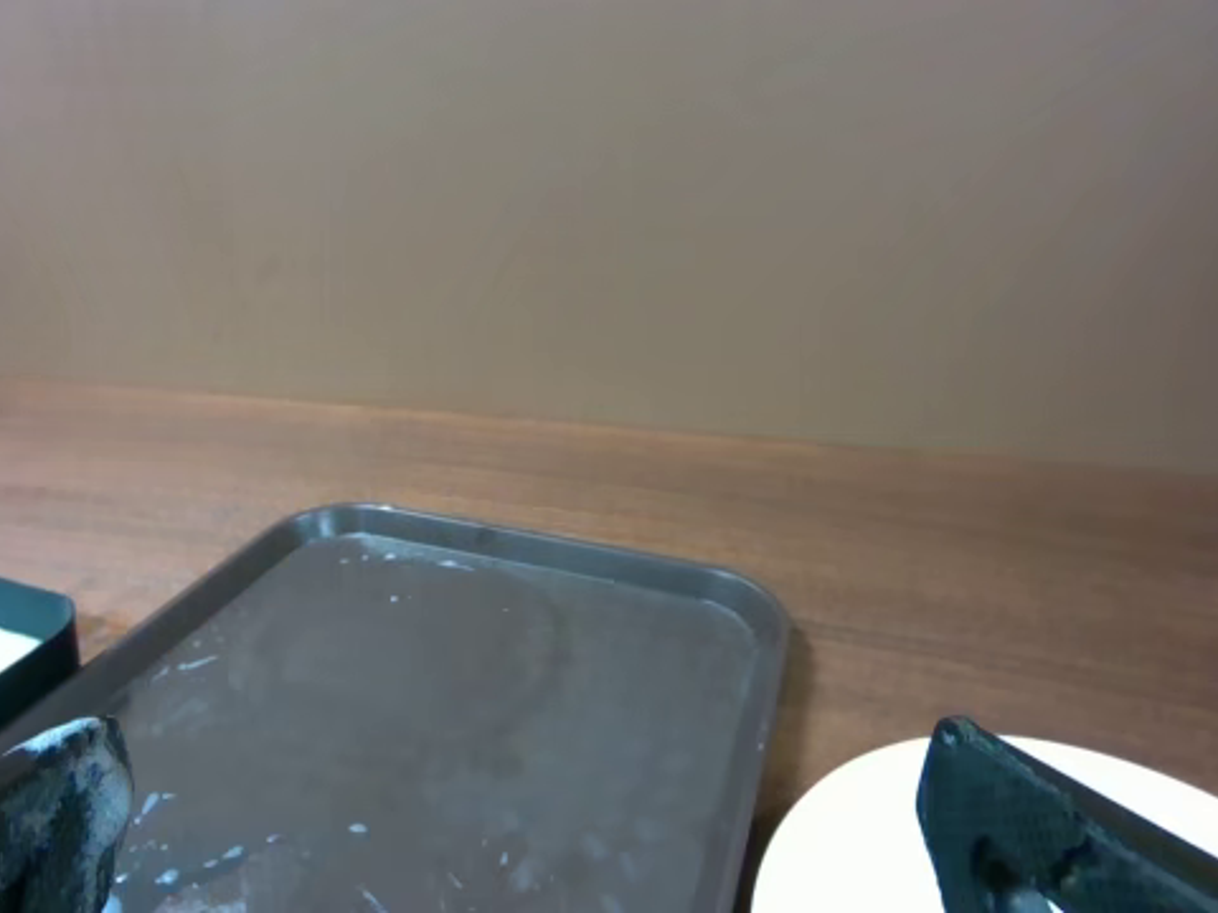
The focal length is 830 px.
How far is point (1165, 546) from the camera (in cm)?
44.2
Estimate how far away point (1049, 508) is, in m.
0.489
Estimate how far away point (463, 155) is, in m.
0.592
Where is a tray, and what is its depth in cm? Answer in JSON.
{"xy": [440, 706], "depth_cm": 36.1}
